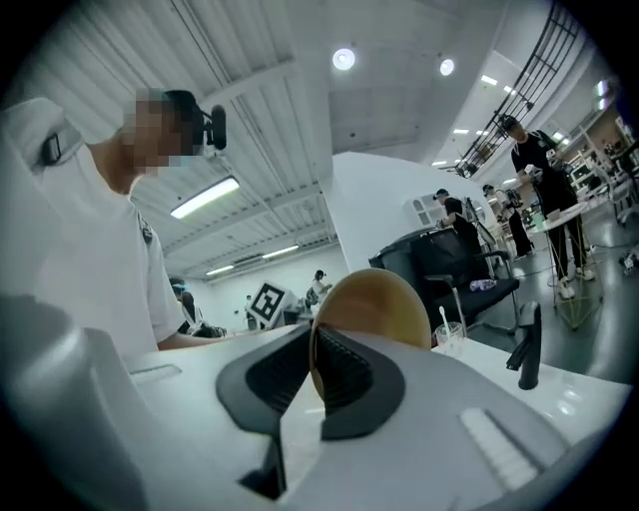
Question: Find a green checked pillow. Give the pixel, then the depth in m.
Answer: Not in view

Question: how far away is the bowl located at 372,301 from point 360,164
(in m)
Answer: 3.47

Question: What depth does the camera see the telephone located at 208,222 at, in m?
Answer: Telephone not visible

